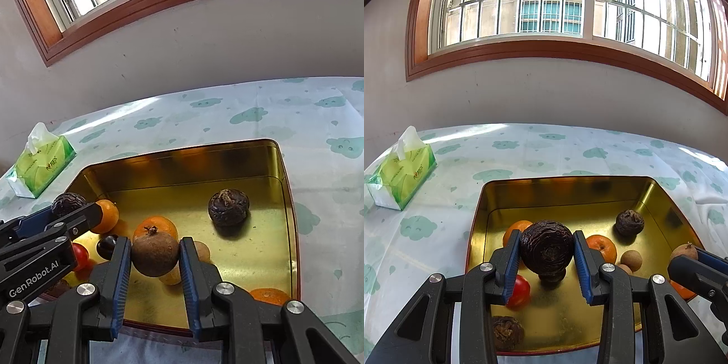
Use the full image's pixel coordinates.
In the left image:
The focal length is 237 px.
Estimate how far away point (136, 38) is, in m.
0.601
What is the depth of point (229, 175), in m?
0.247
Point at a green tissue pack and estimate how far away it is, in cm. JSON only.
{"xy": [42, 164], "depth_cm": 40.6}
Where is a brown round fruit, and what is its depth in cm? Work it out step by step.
Pixel: (156, 254)
Edge pixels: (134, 240), (174, 266)
Apparent span = √((174 - 134)² + (266 - 240)²) = 48 px
Physical span ≈ 2.4 cm
Depth = focal length × physical span / apparent span = 237 × 2.4 / 48 = 11.8 cm
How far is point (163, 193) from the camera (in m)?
0.280
